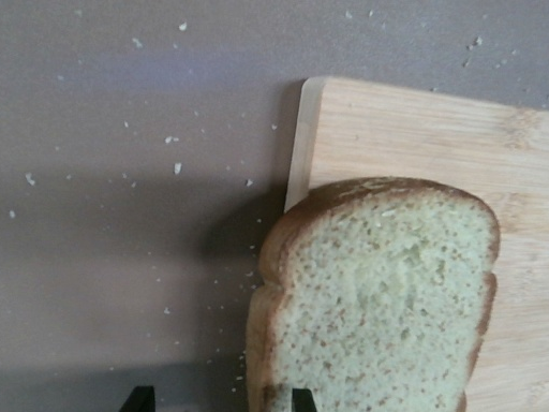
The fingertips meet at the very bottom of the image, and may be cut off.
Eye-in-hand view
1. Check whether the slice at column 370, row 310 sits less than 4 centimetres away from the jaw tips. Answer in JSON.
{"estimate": false}
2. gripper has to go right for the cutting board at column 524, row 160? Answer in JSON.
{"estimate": true}
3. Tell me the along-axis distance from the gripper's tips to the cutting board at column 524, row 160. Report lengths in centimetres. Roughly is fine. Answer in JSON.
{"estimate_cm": 3}
